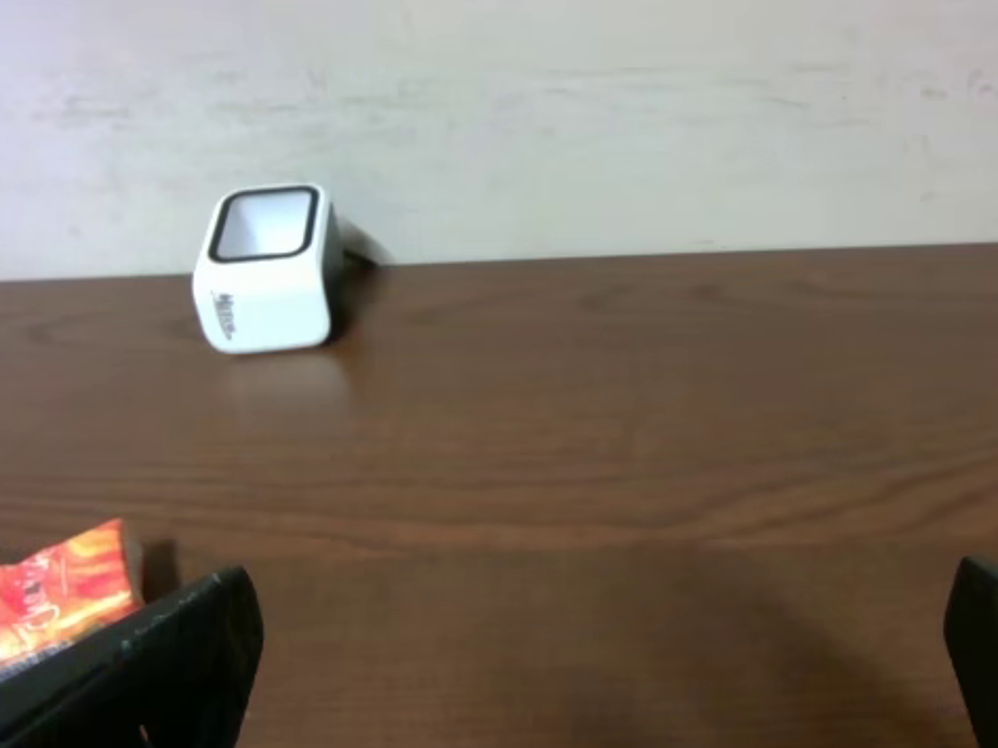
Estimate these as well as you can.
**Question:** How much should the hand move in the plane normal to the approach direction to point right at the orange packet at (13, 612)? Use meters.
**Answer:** The gripper should go 0.230 m left and 0.125 m down.

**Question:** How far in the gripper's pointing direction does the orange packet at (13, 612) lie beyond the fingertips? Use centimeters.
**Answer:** 13.1 cm.

